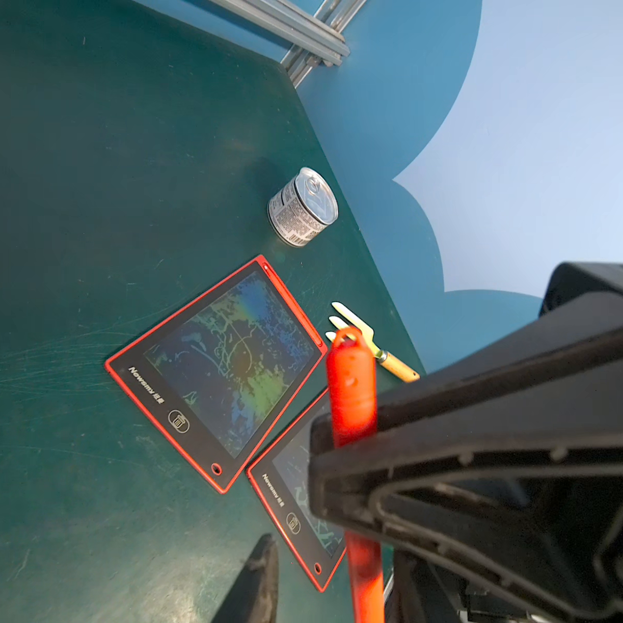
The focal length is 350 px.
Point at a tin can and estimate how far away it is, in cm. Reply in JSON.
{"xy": [303, 208], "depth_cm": 43.4}
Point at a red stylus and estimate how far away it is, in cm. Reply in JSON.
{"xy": [351, 360], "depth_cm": 6.5}
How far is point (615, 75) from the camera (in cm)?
44.1
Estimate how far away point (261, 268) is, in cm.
41.9
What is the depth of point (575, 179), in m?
0.490
